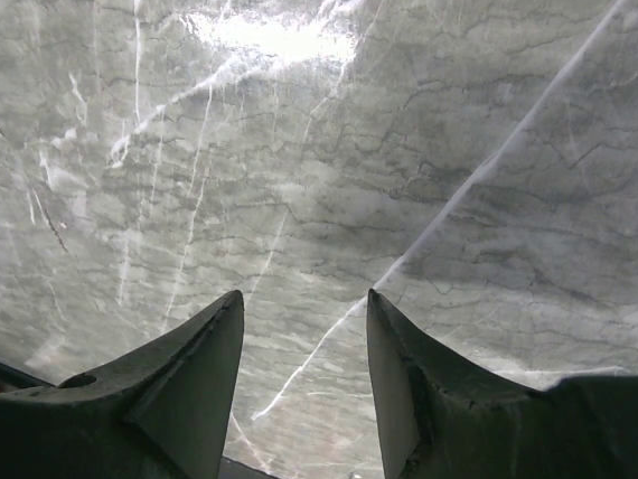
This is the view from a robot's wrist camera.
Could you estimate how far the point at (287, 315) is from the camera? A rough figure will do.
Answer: Around 200 mm.
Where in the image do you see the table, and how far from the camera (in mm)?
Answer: (288, 148), 138 mm
